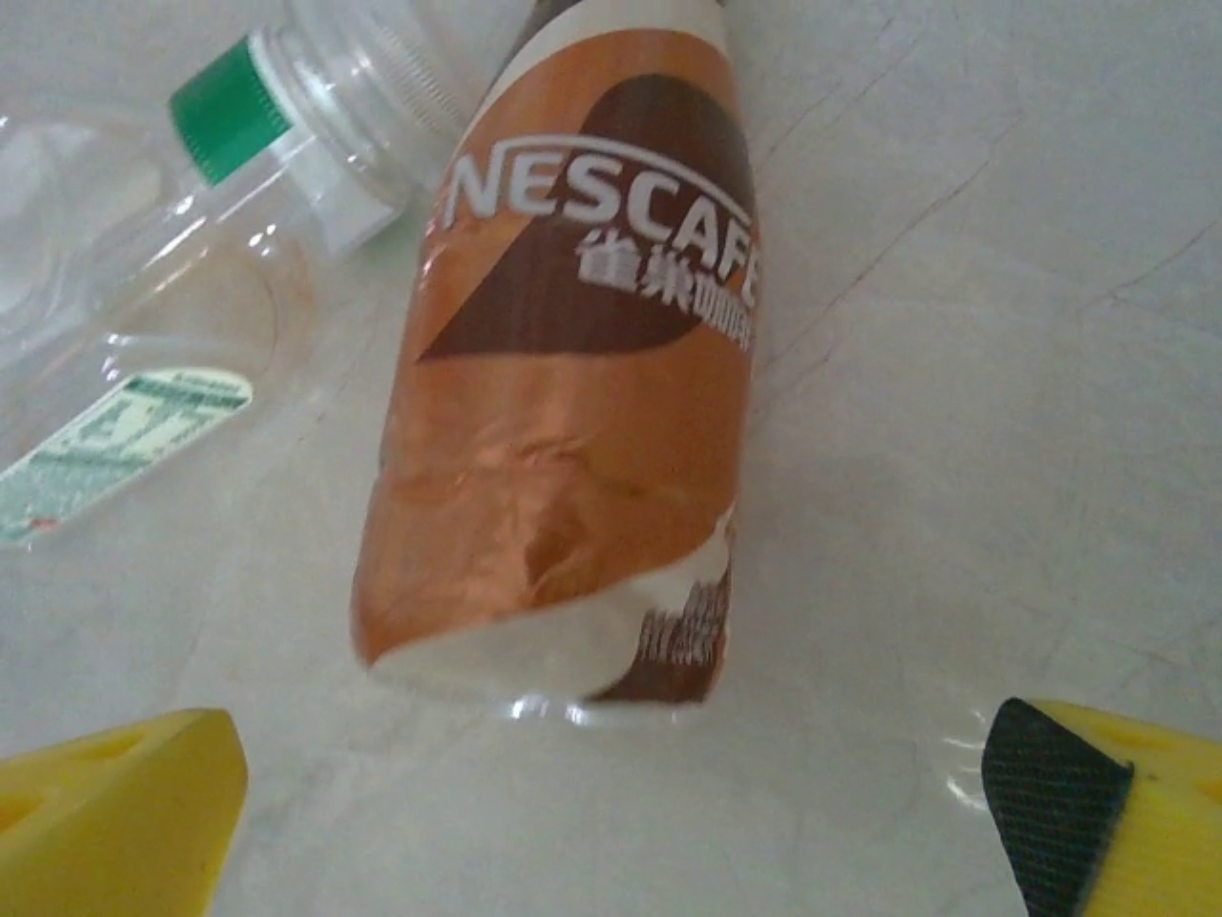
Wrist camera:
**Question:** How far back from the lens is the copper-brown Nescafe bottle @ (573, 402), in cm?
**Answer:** It's roughly 9 cm from the lens.

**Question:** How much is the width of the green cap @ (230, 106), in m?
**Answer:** It's about 0.02 m across.

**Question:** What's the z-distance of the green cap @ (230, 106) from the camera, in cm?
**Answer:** Looks like 13 cm.

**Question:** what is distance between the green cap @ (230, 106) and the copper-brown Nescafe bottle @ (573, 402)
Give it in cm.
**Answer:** Just about 9 cm.

